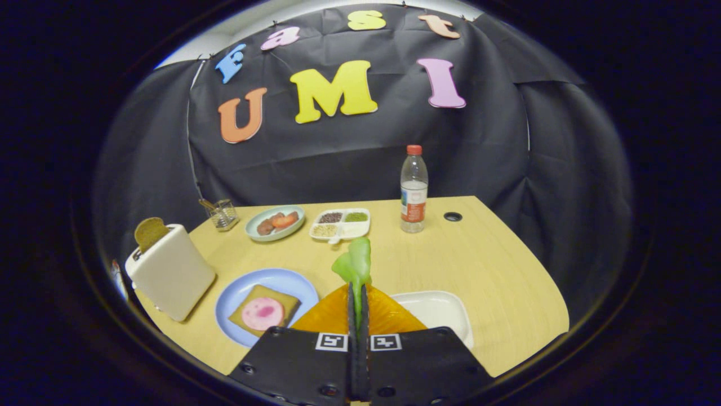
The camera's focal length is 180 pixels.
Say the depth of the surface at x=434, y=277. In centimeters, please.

29.1 centimeters.

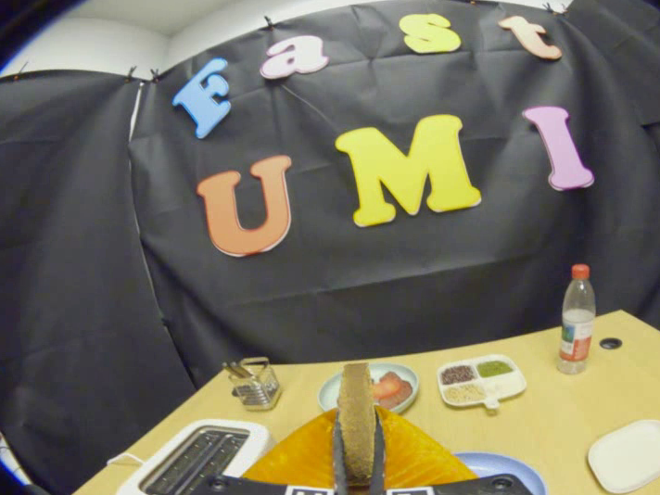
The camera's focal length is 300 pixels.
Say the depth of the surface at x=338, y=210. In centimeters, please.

84.3 centimeters.

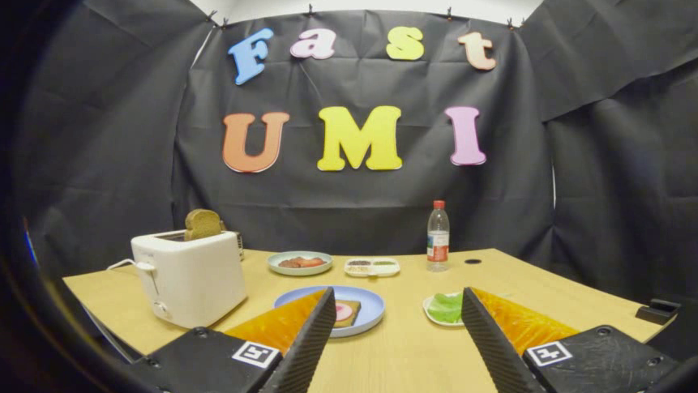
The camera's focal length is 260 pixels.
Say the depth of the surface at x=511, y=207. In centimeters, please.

99.5 centimeters.

